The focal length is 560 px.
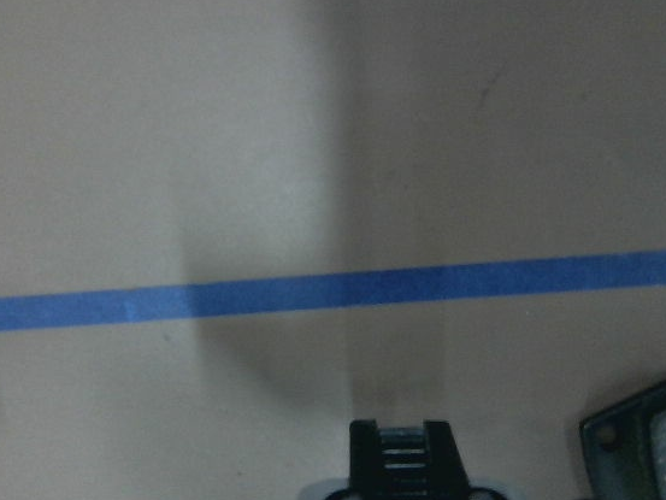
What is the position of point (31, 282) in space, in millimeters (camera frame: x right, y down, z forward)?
(-83, 9, 158)

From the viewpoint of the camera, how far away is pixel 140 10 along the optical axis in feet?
0.46

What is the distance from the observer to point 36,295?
15.9 cm

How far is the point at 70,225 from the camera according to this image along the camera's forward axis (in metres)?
0.15

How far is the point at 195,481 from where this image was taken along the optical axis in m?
0.17

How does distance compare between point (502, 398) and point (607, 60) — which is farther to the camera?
point (502, 398)

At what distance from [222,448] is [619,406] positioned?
0.381ft

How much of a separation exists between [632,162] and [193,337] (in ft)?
0.42

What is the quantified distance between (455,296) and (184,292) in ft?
0.25

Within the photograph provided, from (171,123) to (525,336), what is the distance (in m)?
0.11

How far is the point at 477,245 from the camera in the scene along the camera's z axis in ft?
0.49

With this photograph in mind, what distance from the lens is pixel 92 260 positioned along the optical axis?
155 mm

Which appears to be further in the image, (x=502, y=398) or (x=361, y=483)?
(x=502, y=398)

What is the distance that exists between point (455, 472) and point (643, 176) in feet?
0.29

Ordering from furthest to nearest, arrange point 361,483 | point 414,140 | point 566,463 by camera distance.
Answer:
point 566,463
point 414,140
point 361,483

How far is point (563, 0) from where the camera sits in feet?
0.44

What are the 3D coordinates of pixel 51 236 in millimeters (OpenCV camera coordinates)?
(-76, -4, 154)

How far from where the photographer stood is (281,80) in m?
0.14

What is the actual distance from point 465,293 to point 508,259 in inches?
0.58

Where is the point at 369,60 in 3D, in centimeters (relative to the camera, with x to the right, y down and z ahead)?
(0.9, -4.7, 13.9)

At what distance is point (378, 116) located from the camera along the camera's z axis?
142 mm

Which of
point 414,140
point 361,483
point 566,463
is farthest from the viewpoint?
point 566,463

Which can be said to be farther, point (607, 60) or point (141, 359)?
point (141, 359)
